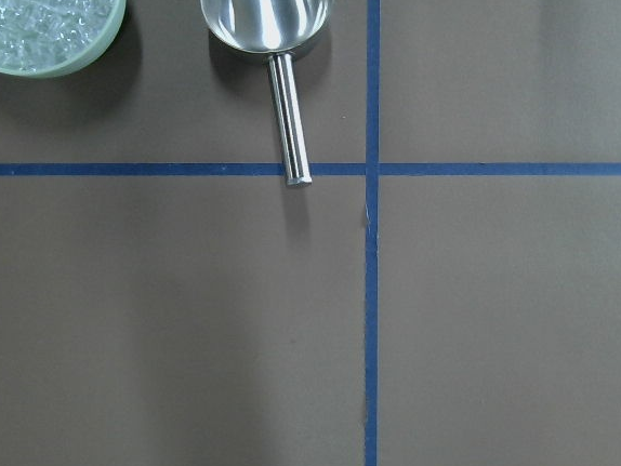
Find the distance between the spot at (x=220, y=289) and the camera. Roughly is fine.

40 cm

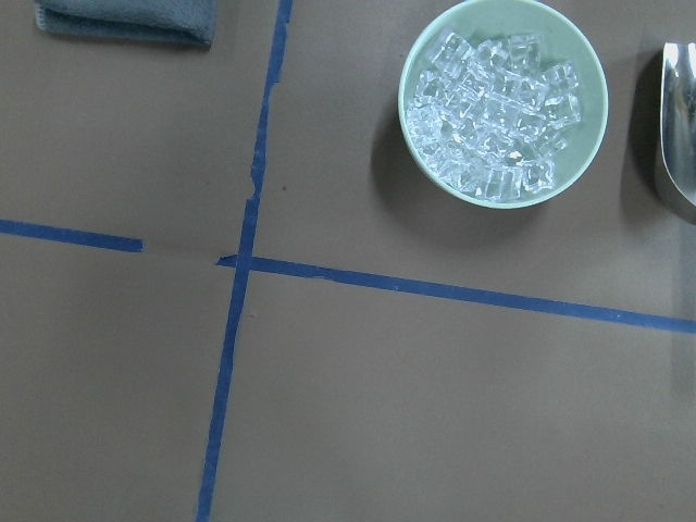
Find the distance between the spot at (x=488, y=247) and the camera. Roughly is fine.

37 cm

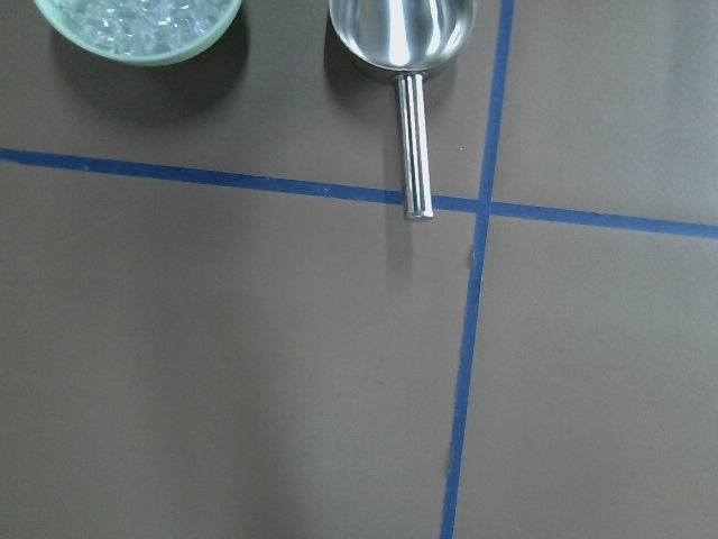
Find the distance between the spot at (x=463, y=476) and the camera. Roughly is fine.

39 cm

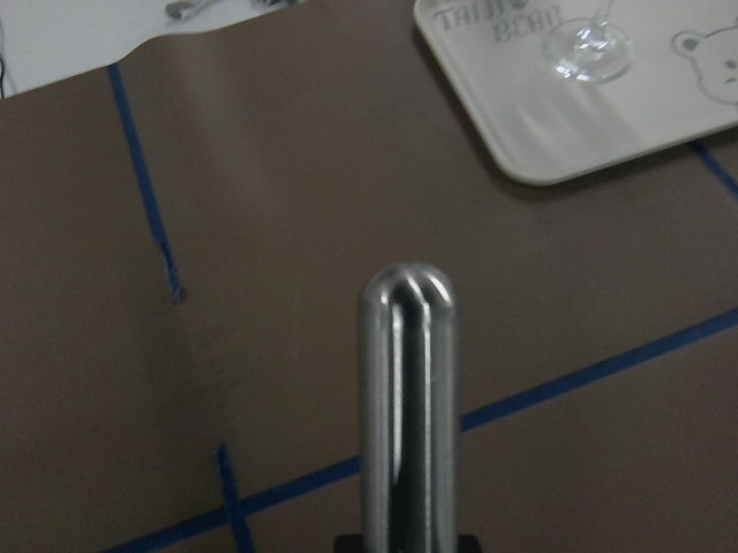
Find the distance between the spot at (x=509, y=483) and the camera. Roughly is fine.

28 cm

